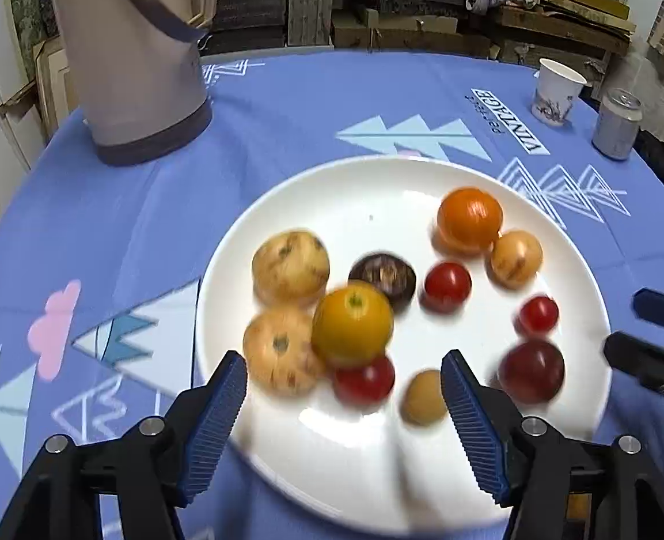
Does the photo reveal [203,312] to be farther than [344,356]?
Yes

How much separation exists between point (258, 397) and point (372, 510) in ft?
0.279

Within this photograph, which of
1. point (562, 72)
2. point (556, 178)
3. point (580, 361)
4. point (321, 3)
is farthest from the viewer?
point (321, 3)

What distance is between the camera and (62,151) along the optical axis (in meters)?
0.365

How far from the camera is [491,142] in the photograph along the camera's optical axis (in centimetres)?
36.2

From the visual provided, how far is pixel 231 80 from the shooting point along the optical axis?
1.469ft

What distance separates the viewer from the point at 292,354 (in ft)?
0.559

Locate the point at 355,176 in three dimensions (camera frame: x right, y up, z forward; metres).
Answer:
(0.018, 0.073, 0.268)

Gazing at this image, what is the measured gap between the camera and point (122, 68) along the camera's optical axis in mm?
260

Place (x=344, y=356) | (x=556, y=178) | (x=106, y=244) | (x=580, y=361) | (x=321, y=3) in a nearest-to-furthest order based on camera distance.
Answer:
(x=344, y=356), (x=580, y=361), (x=106, y=244), (x=556, y=178), (x=321, y=3)

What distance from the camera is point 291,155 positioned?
0.336 m

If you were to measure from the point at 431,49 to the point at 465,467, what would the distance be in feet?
4.542

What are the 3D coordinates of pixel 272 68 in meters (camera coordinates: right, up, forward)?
(-0.093, 0.302, 0.468)

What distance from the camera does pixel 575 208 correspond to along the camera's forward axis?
296 mm

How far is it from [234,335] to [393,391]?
0.095m

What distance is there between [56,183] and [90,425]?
30.6 cm

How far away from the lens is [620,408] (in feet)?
0.572

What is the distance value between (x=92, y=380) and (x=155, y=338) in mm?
57

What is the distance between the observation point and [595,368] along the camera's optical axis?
167mm

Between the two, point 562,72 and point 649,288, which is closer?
point 649,288

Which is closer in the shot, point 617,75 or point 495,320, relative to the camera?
point 495,320

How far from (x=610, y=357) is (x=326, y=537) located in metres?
0.165

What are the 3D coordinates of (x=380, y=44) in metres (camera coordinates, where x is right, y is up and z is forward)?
(0.175, 0.836, 1.113)
